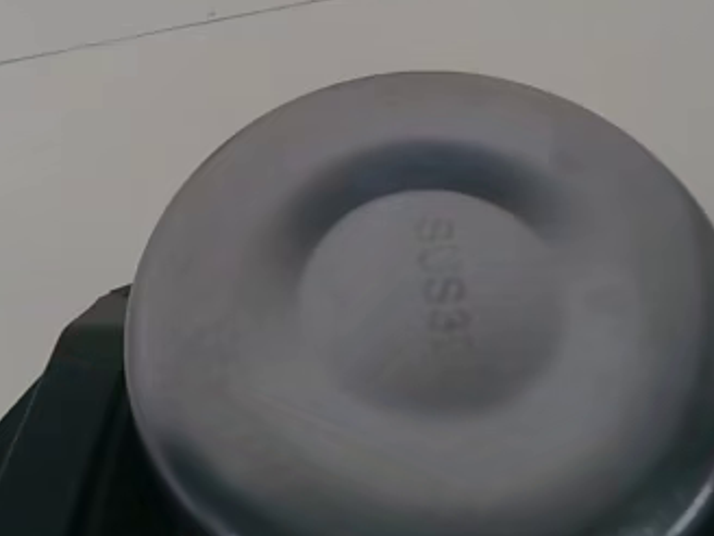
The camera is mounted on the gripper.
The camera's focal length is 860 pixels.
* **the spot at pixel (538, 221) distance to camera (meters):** 0.068
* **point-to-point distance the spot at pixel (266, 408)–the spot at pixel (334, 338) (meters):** 0.007
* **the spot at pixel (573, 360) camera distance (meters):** 0.063
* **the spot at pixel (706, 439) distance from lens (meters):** 0.062
